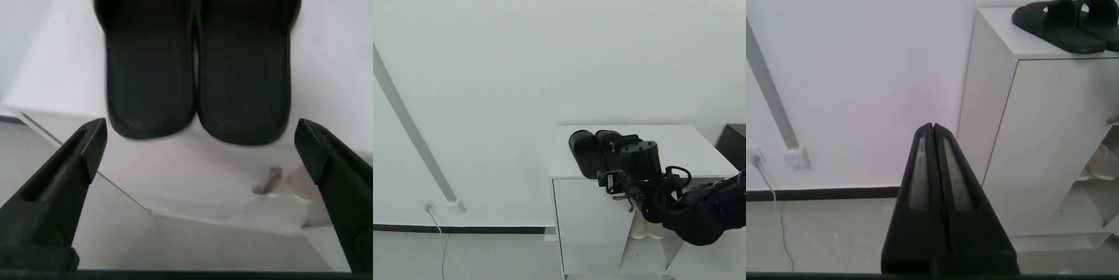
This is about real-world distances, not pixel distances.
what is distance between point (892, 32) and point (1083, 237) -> 913 millimetres
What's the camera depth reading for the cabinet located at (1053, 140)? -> 505 millimetres
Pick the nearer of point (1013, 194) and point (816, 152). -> point (1013, 194)
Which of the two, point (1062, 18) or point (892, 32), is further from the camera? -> point (892, 32)
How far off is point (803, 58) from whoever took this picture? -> 590 millimetres
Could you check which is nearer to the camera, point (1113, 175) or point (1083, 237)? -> point (1113, 175)
